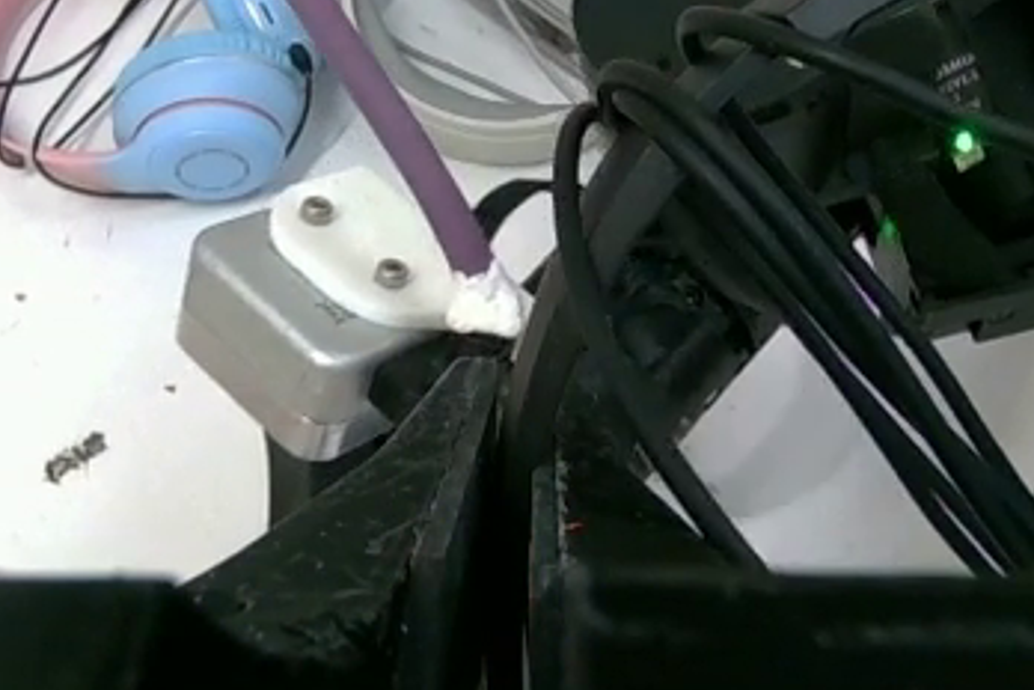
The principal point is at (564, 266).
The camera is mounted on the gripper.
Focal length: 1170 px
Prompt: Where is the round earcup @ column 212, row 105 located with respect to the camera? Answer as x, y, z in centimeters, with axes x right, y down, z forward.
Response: [-15.7, -7.2, 52.0]

